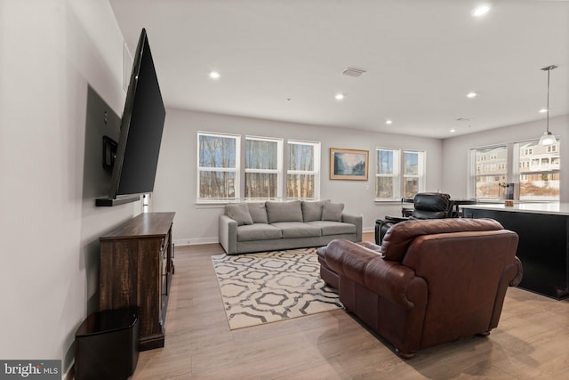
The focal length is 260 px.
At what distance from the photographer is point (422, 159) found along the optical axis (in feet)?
23.5

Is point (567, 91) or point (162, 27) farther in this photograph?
point (567, 91)

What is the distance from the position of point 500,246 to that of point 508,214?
192 centimetres

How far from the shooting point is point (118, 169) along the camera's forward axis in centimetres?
160

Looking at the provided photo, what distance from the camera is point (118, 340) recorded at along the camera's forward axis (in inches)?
56.9

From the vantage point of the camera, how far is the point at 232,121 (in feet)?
16.9

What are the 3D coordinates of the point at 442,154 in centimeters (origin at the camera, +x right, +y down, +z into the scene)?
(447, -101, 730)

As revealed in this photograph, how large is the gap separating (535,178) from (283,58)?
5958 millimetres

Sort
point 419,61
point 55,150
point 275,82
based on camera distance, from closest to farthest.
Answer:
point 55,150
point 419,61
point 275,82

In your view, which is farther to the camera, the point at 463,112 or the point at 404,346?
the point at 463,112

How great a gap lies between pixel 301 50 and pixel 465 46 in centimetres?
165

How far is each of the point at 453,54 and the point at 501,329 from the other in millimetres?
2667

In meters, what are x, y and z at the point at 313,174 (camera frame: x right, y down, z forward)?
(0.67, -0.35, 5.97)

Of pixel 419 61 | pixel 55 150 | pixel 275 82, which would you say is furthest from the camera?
pixel 275 82

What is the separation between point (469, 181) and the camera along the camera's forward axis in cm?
662

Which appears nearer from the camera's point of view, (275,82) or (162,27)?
(162,27)

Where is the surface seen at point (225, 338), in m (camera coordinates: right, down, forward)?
(-0.44, 1.10, 1.90)

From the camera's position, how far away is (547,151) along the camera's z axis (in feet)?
17.0

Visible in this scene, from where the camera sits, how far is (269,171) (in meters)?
5.53

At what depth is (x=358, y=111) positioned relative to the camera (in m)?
4.88

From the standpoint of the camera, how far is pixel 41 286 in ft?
3.90

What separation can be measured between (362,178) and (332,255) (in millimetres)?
4516

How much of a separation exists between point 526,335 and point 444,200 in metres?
2.37
